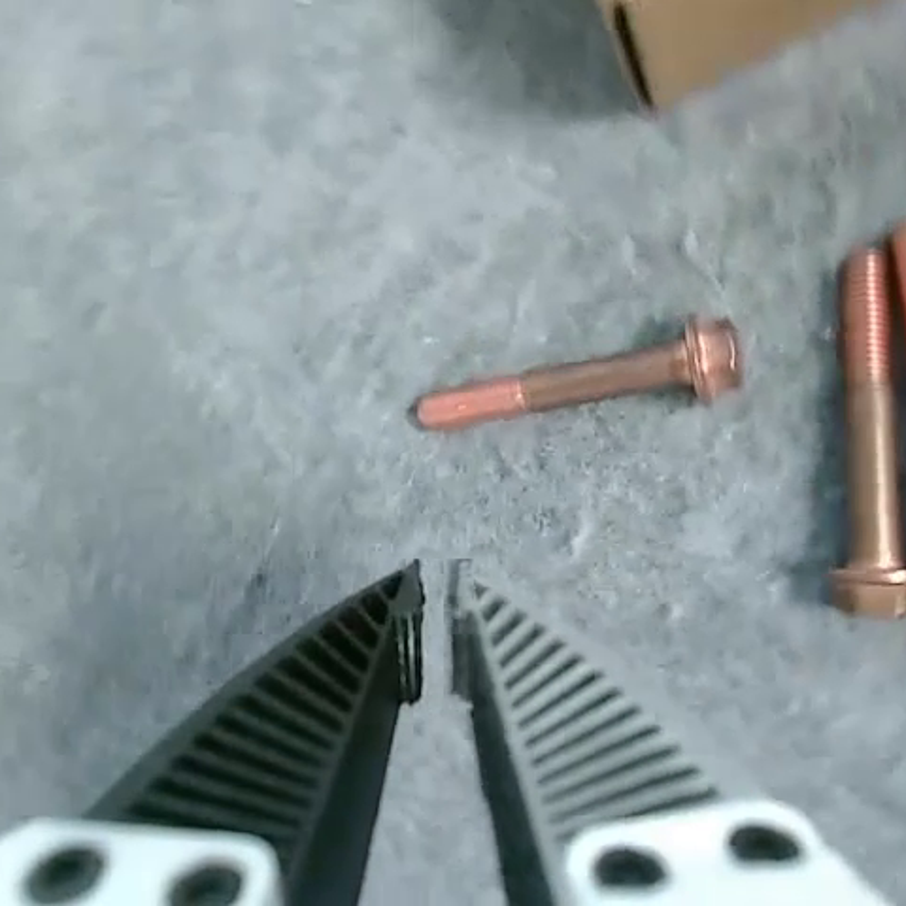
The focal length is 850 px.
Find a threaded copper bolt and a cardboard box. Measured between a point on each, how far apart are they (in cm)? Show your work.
Threaded copper bolt: at (703, 359), depth ≈ 18.3 cm
Cardboard box: at (676, 46), depth ≈ 16.9 cm
Gap across the image ≈ 6.1 cm
Depth gap = 18.3 - 16.9 = 1.4 cm
Total distance = sqrt(gap across the image^2 + depth gap^2) = sqrt(6.1^2 + 1.4^2) = 6.3 cm
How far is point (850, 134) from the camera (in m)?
0.18
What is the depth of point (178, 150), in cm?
25.2
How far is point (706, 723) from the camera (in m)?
0.19
